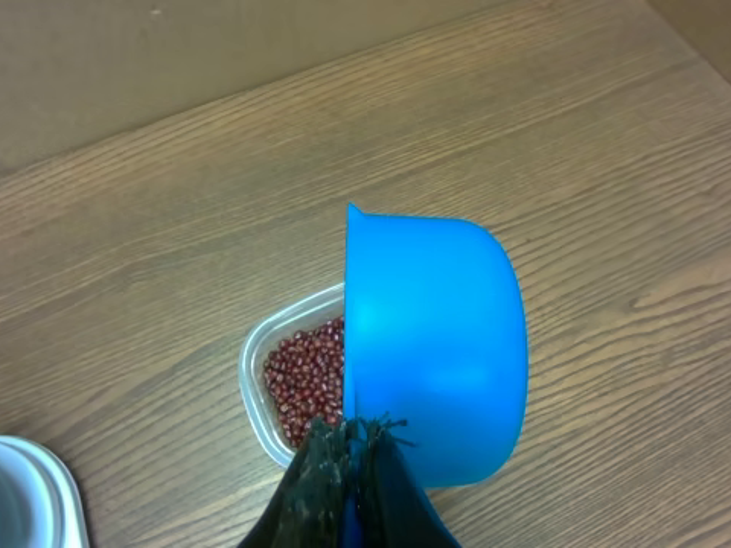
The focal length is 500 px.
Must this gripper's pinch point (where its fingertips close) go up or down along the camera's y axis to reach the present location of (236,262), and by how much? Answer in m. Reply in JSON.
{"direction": "up", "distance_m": 0.045}

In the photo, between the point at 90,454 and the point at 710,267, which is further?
the point at 710,267

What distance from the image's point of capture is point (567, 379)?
1.338ft

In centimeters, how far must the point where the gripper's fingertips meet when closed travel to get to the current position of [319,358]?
28.1

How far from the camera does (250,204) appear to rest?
475 mm

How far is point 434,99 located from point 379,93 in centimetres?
5.9

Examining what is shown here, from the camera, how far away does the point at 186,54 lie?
47.2 cm

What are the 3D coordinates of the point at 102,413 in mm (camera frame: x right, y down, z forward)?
(-213, 113, 397)

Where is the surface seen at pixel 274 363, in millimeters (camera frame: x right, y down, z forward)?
(-68, 67, 371)

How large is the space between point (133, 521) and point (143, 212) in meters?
0.269

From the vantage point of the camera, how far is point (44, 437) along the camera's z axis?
389mm

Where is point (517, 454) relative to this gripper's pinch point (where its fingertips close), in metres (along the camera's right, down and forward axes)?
(0.119, 0.107, 0.291)

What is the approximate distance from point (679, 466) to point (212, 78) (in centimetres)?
54.8

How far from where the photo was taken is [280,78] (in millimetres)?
541

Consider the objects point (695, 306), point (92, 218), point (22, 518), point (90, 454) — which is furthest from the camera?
point (92, 218)

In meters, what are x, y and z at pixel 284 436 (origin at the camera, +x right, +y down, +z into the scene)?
(-0.056, 0.112, 0.342)

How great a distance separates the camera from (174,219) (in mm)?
469

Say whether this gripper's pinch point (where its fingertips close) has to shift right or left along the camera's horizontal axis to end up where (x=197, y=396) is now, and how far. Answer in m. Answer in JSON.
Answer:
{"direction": "left", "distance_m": 0.137}

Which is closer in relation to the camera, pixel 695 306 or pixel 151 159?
pixel 695 306

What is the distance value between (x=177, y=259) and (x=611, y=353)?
0.390m

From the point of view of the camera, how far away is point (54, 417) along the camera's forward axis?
395mm

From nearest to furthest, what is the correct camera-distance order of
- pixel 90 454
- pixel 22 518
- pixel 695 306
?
pixel 22 518
pixel 90 454
pixel 695 306

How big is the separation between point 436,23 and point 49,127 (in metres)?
0.429

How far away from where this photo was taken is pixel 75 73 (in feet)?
1.448

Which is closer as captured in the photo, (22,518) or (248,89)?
(22,518)

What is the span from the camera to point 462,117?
519 millimetres

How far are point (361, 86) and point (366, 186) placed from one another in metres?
0.130
